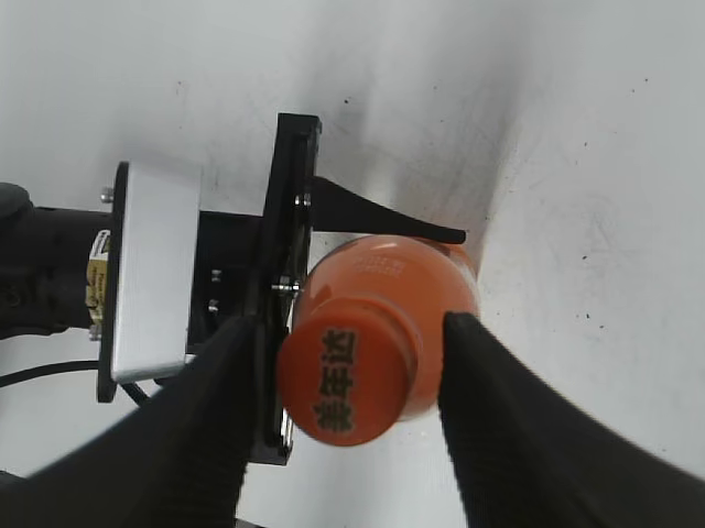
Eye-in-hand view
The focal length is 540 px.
Pointing the fingers straight at the bottle calls for a shift of 0.2 centimeters to the right and 0.6 centimeters up.
Distance from the claw tips to the orange cap is estimated at 0.9 centimeters.
